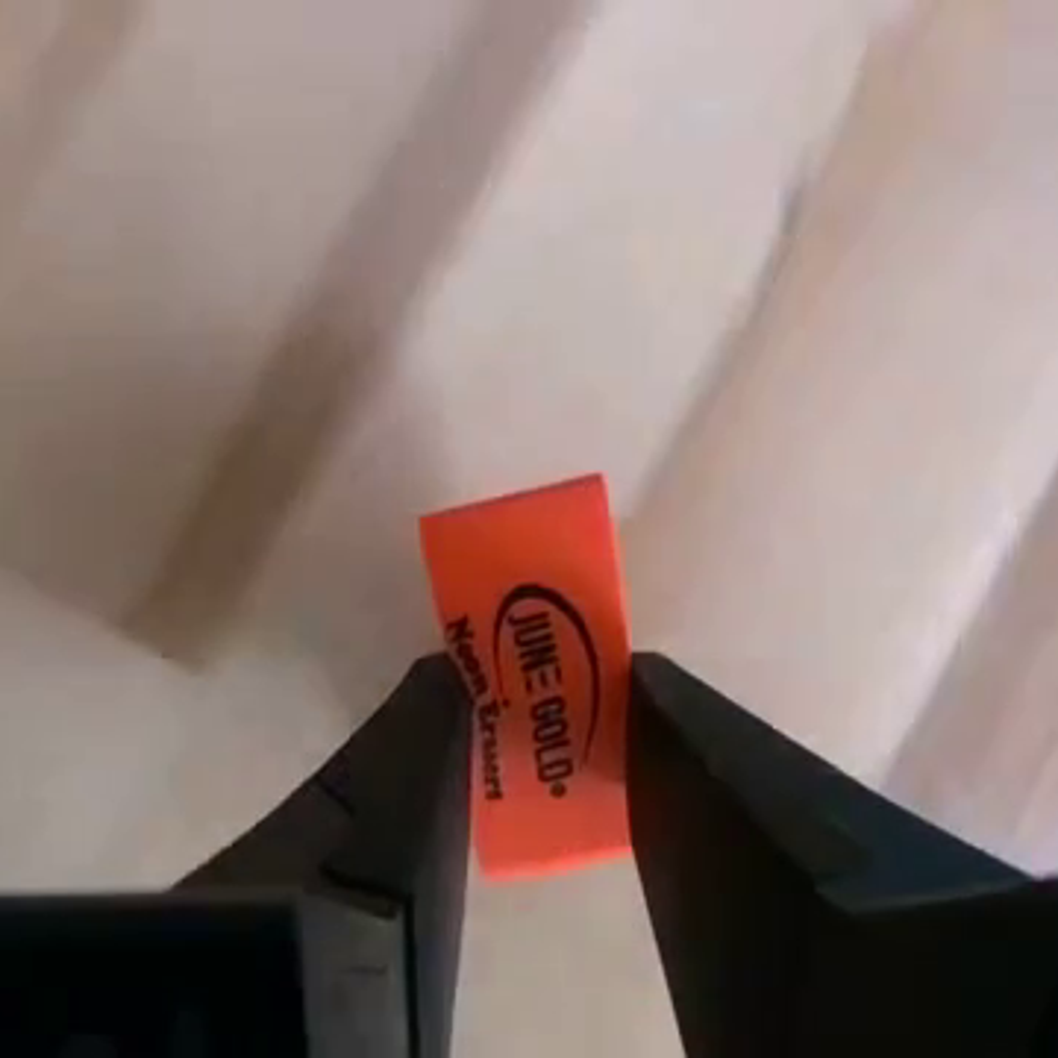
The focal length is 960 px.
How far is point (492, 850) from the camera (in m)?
0.101
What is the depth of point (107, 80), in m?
0.106
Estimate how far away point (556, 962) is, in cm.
12.7
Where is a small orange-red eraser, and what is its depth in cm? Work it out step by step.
Location: (530, 674)
Edge pixels: (510, 494), (576, 867)
Size in the image = √((576 - 510)² + (867 - 494)²) = 379 px
True size ≈ 4.1 cm
Depth = focal length × true size / size in the image = 960 × 4.1 / 379 = 10.4 cm
